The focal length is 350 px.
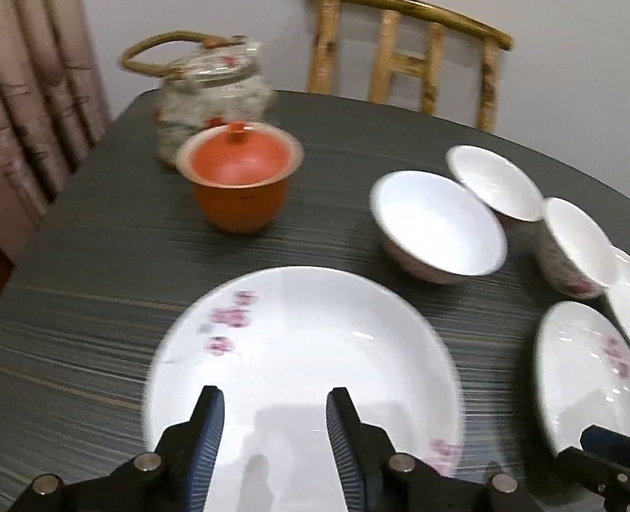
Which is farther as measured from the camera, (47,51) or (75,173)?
(47,51)

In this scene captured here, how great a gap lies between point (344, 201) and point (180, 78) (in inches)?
7.51

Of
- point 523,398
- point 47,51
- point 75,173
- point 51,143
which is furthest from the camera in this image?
point 51,143

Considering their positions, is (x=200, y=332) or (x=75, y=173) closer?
(x=200, y=332)

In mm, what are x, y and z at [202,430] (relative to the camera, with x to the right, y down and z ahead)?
(-29, 45, 79)

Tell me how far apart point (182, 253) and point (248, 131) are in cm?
11.2

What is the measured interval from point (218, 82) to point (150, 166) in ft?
0.405

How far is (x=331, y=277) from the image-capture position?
0.762 feet

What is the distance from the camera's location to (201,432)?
0.258 ft

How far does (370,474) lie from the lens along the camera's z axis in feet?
0.226

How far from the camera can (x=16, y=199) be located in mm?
516

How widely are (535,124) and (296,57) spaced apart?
0.553 meters

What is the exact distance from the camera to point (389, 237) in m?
0.250

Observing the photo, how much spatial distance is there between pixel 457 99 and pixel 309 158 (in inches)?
19.50

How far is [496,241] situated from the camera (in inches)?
10.53

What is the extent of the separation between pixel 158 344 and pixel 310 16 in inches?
25.30

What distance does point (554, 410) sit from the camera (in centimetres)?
21.8

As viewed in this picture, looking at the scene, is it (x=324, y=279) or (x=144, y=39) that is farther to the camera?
(x=144, y=39)

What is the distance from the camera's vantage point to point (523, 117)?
0.654 meters

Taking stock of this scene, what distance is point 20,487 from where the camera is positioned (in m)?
0.129

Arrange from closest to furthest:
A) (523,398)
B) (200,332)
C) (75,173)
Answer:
(200,332), (523,398), (75,173)

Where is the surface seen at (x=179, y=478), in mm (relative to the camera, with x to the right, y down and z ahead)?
(-29, 48, 61)

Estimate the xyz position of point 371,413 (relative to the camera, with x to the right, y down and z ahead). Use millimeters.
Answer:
(38, 99, 205)
